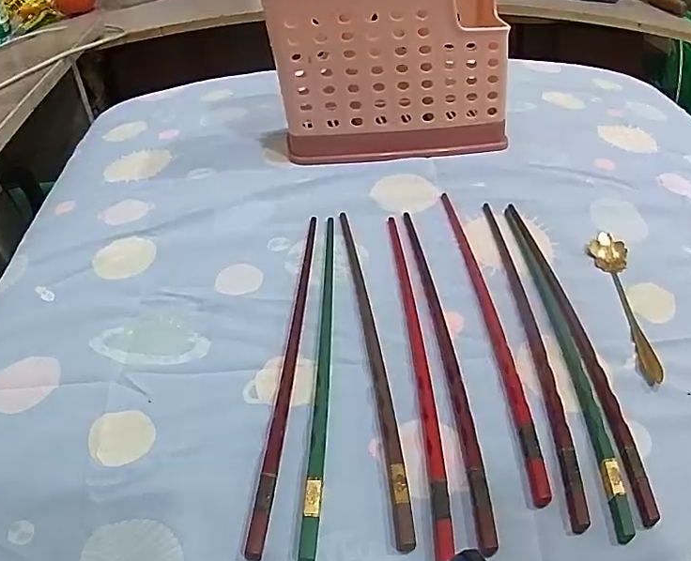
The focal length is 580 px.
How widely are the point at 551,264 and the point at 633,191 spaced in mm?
138

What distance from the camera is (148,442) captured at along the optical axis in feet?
0.865

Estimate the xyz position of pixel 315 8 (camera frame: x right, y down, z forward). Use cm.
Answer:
(-1.1, -19.9, 39.1)

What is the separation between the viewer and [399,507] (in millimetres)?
233

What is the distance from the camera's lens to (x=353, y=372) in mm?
296

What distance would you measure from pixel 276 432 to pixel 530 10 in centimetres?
82.0

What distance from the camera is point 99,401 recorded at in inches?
11.19

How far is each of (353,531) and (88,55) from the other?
91.5 cm

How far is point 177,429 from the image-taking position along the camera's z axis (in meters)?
0.270

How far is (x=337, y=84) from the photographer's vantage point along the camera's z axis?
17.00 inches

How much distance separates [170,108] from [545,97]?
402 millimetres

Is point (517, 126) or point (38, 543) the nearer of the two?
point (38, 543)

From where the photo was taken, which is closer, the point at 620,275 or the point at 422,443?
the point at 422,443

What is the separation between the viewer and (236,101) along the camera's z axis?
590mm

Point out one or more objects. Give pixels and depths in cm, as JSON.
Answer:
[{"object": "blue spotted tablecloth", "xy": [162, 345], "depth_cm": 31.5}, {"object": "gold flower-headed spoon", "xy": [627, 305], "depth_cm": 33.2}, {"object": "pink perforated utensil holder", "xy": [388, 62], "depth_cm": 42.0}]

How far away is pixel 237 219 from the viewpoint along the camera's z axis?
409mm

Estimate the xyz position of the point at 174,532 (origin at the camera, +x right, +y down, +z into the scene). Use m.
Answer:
(-0.072, 0.110, 0.226)

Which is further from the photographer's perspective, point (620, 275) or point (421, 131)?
point (421, 131)
